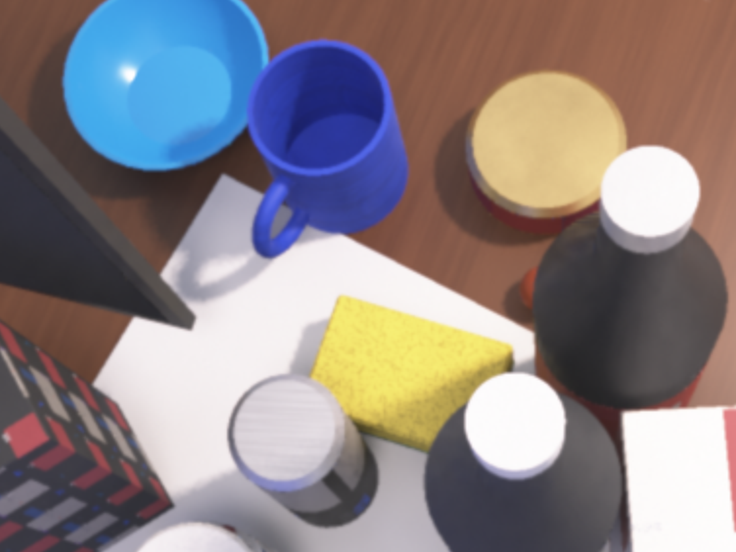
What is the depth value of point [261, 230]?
69.7 centimeters
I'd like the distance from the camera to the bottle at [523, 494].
45.7 centimeters
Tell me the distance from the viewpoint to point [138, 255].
58.4 centimeters
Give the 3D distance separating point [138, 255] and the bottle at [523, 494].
21.3 centimeters
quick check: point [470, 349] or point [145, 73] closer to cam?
point [470, 349]
